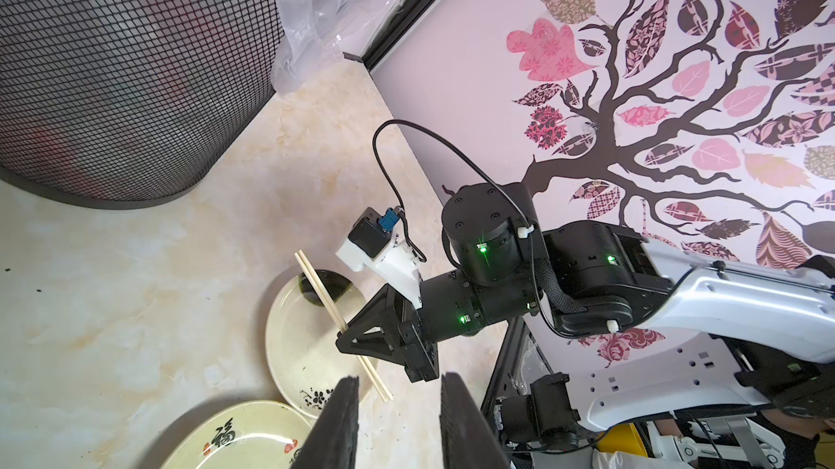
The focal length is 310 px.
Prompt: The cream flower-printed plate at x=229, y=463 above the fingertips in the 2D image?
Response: No.

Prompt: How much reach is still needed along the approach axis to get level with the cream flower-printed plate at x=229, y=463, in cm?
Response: Around 7.7 centimetres.

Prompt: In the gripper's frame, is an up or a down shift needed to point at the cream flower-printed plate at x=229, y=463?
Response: Down.

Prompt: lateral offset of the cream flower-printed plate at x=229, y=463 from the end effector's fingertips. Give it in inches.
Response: Left by 5.3 inches.

